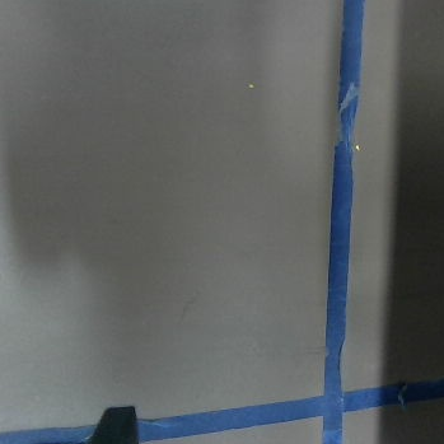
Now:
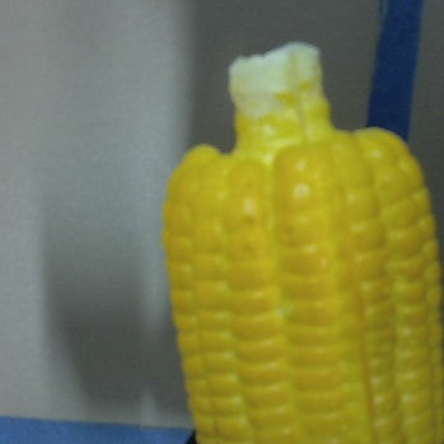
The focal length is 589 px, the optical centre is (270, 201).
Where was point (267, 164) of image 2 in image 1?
out of view
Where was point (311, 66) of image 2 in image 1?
out of view
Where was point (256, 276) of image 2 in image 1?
out of view
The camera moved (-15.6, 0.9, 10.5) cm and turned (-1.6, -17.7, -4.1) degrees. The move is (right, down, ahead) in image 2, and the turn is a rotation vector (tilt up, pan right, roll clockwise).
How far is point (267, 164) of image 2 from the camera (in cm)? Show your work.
Same point in image 1: out of view, so can't triangulate
Estimated depth ≈ 9.5 cm
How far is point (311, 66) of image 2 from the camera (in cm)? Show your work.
Same point in image 1: out of view, so can't triangulate
Estimated depth ≈ 10.0 cm
